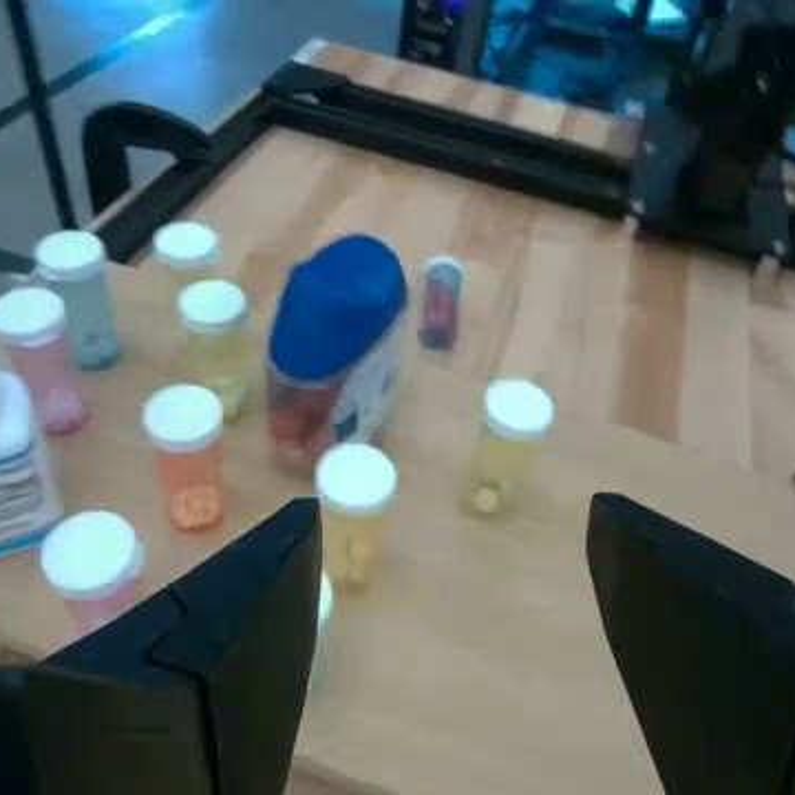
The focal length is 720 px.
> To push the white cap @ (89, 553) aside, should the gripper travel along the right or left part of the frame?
left
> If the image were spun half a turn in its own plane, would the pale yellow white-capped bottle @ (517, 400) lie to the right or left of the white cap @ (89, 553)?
left
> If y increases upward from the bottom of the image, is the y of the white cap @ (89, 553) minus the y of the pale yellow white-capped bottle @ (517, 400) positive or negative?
negative
